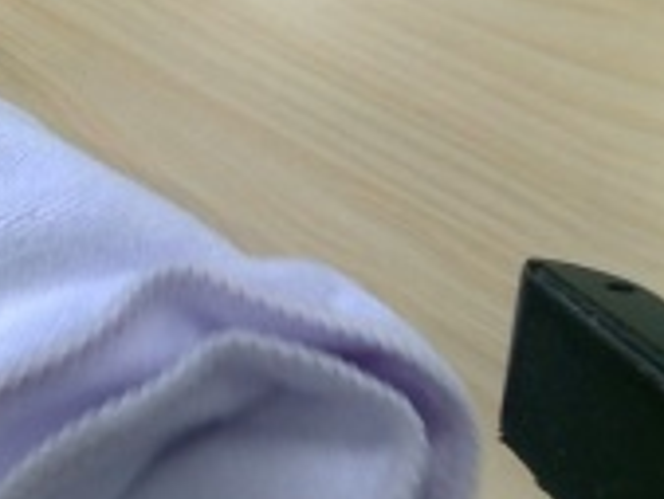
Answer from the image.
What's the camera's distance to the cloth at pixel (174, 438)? about 11.2 centimetres
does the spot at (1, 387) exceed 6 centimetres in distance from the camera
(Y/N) Y
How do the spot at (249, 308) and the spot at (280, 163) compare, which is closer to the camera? the spot at (249, 308)
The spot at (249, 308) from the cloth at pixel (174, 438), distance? about 2.0 centimetres
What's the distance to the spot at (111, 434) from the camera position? about 10.0 centimetres
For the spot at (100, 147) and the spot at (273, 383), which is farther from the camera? the spot at (100, 147)
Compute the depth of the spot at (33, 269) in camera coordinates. about 12.2 centimetres
